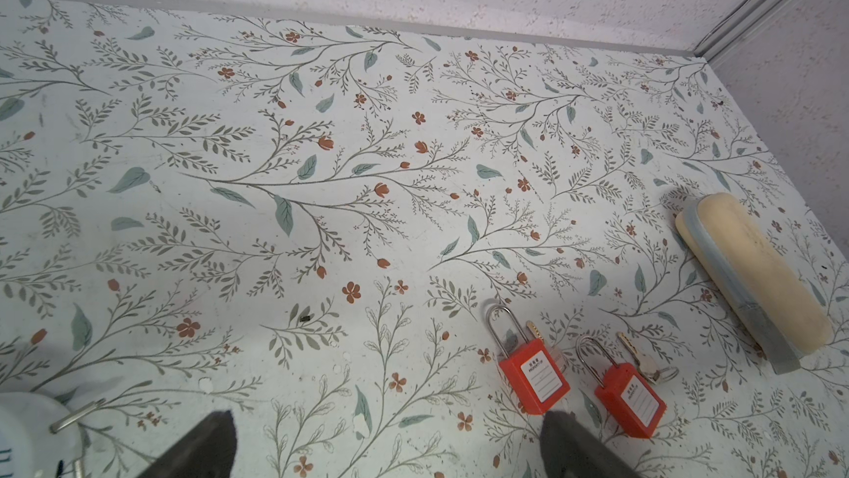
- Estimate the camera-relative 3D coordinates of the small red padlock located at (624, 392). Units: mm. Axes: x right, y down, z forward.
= [209, 125, 290]
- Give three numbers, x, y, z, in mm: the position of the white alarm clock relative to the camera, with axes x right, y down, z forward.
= [-198, 111, 173]
